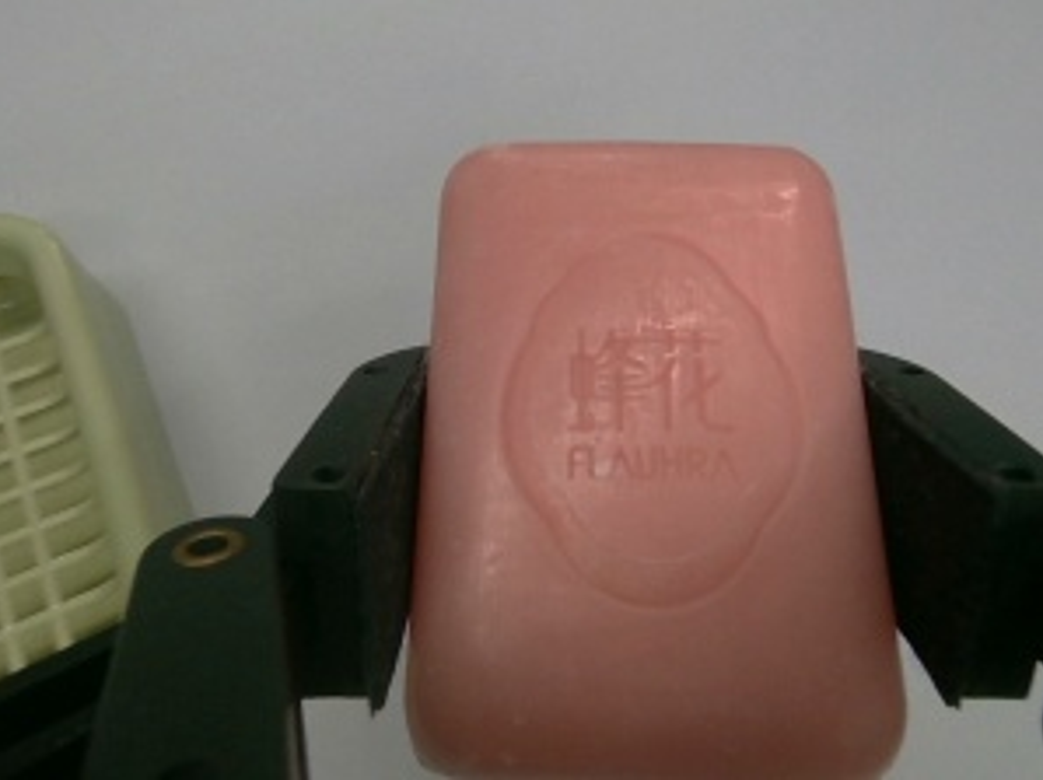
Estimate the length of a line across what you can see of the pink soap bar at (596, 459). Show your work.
Physical size: about 4.6 cm
Endpoints: (424, 458), (869, 463)
Size in pixels = sqrt((869 - 424)^2 + (463 - 458)^2) = 445 px
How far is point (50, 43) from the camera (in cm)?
24.9
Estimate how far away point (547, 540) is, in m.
0.072
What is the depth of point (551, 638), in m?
0.069
